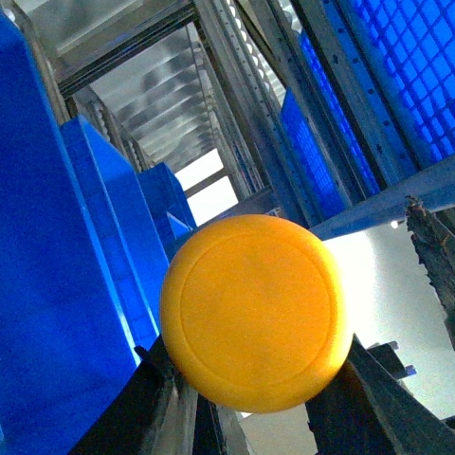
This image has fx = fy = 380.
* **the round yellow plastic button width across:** 3.4 centimeters
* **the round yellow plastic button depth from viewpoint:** 6.9 centimeters
